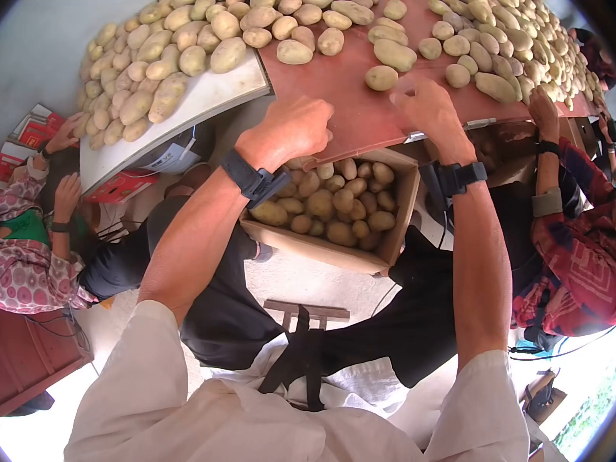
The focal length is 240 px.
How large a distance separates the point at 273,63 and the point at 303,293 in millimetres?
705

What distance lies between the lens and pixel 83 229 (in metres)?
0.516

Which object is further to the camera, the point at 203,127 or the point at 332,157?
the point at 203,127

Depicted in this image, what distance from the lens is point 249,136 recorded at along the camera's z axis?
0.233 metres

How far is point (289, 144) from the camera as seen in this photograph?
23.8cm

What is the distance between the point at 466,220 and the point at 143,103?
1.916 feet

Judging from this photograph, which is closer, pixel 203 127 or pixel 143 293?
pixel 143 293

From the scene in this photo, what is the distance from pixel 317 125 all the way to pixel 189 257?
8.24 inches

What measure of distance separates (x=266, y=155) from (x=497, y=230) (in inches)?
10.86

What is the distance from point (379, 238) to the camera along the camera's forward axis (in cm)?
67.5

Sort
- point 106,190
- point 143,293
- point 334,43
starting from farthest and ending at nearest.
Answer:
1. point 106,190
2. point 334,43
3. point 143,293

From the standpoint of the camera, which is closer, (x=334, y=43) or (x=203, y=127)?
(x=334, y=43)

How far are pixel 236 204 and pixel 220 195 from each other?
0.020 m

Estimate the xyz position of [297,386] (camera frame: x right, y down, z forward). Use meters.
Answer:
(-0.015, 0.279, 0.356)

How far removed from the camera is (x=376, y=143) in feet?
1.252

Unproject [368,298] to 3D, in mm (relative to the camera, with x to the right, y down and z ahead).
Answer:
(218, 241, 804)

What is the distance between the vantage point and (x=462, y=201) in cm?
23.9

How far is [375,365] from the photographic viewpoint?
13.84 inches

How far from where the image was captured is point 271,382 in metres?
0.344

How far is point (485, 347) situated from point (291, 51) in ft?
1.725

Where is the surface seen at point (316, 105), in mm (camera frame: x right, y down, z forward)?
(13, -155, 263)

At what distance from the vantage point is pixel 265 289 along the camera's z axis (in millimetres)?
814

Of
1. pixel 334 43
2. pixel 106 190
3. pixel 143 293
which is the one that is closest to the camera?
pixel 143 293
